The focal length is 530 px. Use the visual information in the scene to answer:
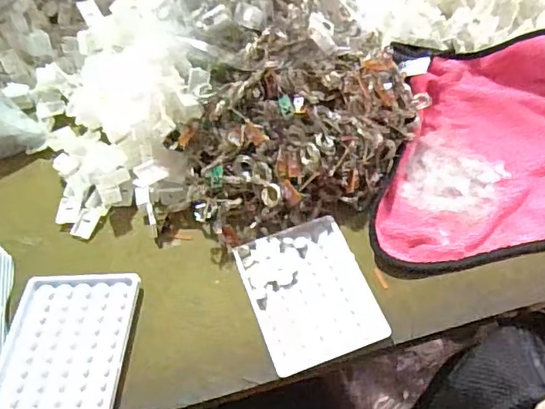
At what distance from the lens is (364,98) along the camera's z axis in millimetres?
487

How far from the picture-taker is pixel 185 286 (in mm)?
461

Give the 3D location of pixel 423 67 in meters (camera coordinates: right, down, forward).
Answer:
(0.155, -0.140, 0.540)

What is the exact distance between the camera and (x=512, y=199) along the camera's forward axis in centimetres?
46.9

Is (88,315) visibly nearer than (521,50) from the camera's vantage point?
Yes

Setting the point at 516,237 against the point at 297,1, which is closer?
the point at 516,237

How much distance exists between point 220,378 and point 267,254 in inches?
4.42

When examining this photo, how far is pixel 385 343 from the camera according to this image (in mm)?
410

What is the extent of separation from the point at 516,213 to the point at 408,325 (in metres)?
0.148

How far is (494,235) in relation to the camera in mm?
451

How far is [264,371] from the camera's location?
40.4 cm

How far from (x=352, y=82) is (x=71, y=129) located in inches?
11.62

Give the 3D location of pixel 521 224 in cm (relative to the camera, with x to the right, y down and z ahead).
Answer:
(22.2, 1.7, 45.4)

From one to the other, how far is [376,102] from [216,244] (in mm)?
197

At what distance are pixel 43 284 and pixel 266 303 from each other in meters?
0.189

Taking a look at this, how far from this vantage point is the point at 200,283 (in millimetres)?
459

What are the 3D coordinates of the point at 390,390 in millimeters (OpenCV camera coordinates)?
(208, 328, 904)

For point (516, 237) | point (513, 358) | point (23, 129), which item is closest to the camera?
point (513, 358)

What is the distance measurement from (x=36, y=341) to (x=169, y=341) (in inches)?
4.06

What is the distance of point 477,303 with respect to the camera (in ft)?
1.381

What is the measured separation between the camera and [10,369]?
0.422 meters

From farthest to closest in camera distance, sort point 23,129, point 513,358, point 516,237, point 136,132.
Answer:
point 23,129, point 136,132, point 516,237, point 513,358

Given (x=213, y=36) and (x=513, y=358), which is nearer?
(x=513, y=358)
